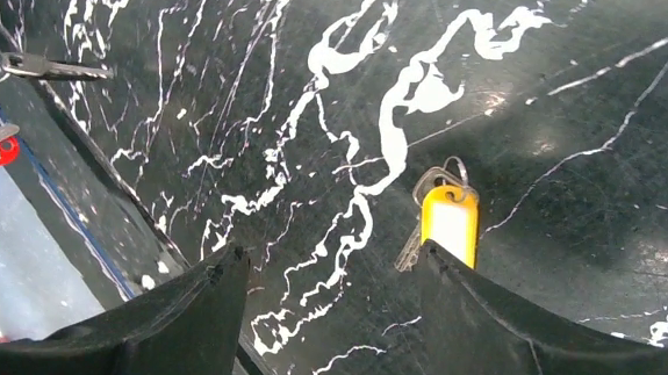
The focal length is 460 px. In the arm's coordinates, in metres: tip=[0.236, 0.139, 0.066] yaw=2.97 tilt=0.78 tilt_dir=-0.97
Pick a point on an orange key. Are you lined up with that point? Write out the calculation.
Orange key: pixel (449, 225)
Where the gripper would land if it went straight down: (407, 201)
Error right in the image ≈ 0.021 m
Error up in the image ≈ -0.004 m
Image right, in the arm's axes = (cos(yaw), sin(yaw)) = (cos(2.97), sin(2.97)) = (-0.985, 0.171)
Image up, in the arm's axes = (-sin(yaw), cos(yaw)) = (-0.171, -0.985)
Move = error right × image right + error up × image up = 0.021 × (-0.985, 0.171) + (-0.004) × (-0.171, -0.985) = (-0.020, 0.008) m
Goal = tip + move = (0.236, 0.139) + (-0.020, 0.008) = (0.216, 0.147) m
Length of the move = √((-0.020)² + 0.008²) = 0.022 m
Lined up (within 0.02 m)? 0.022 ≥ 0.02, so no
